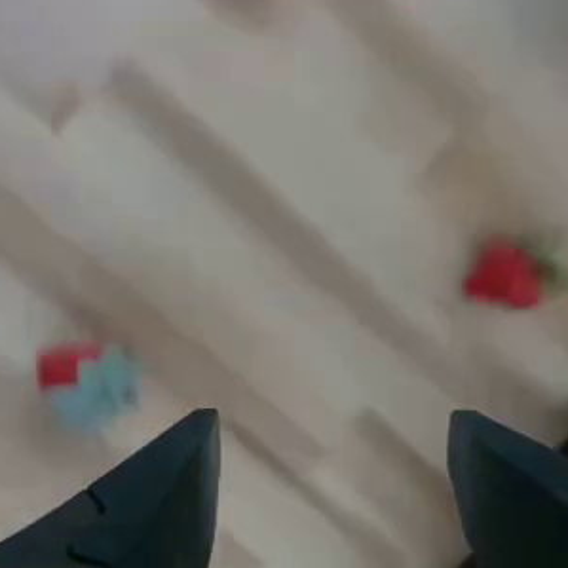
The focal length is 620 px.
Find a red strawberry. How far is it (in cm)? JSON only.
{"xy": [508, 274], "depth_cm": 28.0}
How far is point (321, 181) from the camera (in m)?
0.280
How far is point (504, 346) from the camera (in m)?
0.306
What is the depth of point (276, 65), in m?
0.270
